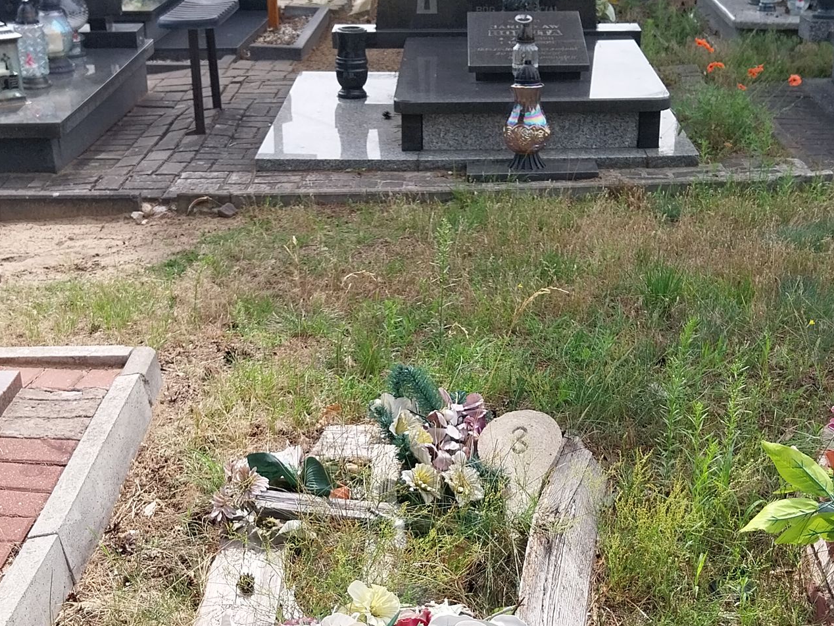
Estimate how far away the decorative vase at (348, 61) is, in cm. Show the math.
Endpoints: (351, 23), (347, 98)
Actual span ~ 35.6 cm
Apparent span = sqrt((351 - 347)**2 + (98 - 23)**2) = 75 px
Focal length ~ 1410 px
Depth = focal length * actual span / apparent span = 1410 * 35.6 / 75 = 669.3 cm
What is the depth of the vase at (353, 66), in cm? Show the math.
Endpoints: (350, 23), (350, 99)
Actual span ~ 35.6 cm
Apparent span = 99 - 23 = 76 px
Depth = focal length * actual span / apparent span = 1410 * 35.6 / 76 = 660.5 cm
